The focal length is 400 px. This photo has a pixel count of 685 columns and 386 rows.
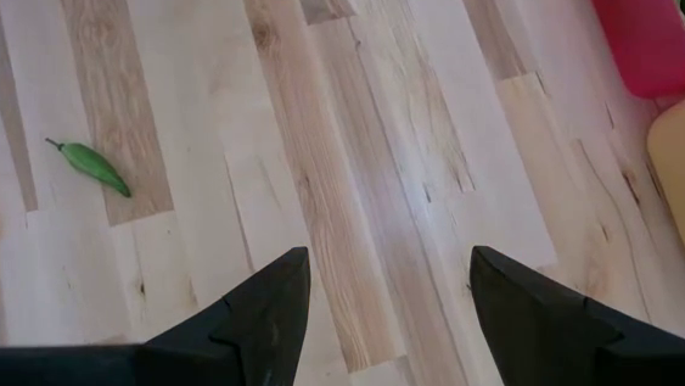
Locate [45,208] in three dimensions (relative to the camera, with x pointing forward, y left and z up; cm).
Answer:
(28.2, 20.9, -1.1)

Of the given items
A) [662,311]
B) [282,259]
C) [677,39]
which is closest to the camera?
[282,259]

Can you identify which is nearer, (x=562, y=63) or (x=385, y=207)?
(x=385, y=207)

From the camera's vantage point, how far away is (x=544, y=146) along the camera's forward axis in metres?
0.308

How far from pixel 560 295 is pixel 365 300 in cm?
21.7

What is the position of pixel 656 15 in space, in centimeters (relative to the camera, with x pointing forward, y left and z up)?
(27.4, -22.3, 12.6)

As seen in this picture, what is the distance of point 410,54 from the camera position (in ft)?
1.040

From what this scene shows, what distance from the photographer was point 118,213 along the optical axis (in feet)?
0.932

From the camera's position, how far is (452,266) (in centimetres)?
28.8

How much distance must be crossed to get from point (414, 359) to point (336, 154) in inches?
6.25

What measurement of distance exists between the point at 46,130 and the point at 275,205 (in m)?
0.175

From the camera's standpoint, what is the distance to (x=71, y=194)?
28.5 cm

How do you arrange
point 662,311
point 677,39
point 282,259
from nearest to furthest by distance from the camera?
point 282,259, point 677,39, point 662,311

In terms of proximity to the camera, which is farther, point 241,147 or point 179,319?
point 241,147

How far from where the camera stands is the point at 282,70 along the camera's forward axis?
1.016 ft

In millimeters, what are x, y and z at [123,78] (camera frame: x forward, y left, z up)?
(302, 165, 86)

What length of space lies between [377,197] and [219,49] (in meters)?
0.168

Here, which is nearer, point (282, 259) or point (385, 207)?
point (282, 259)

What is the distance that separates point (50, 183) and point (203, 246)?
0.389 feet

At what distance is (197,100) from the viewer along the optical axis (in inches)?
11.89

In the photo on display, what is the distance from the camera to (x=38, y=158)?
288 mm

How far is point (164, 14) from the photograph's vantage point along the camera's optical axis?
0.314 meters

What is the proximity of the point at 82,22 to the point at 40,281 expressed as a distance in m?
0.195
